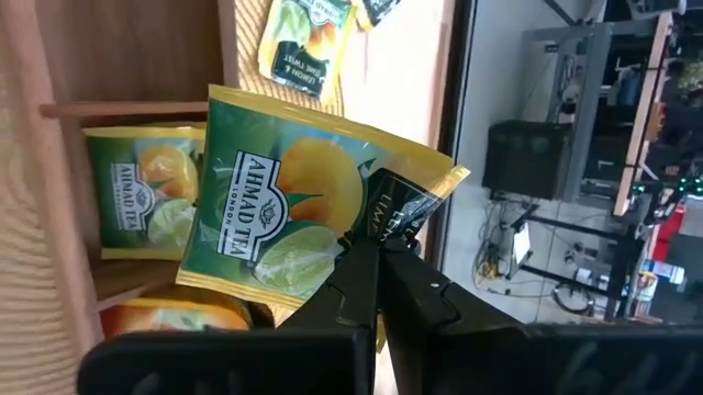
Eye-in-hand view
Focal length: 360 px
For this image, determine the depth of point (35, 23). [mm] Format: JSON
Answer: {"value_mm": 112}
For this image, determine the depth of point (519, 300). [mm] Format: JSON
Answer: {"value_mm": 3698}
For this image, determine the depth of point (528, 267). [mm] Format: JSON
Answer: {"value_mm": 3410}
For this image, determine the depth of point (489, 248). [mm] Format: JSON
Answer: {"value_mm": 3051}
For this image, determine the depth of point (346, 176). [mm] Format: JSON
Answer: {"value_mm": 101}
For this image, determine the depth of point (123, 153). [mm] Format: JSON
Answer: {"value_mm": 156}
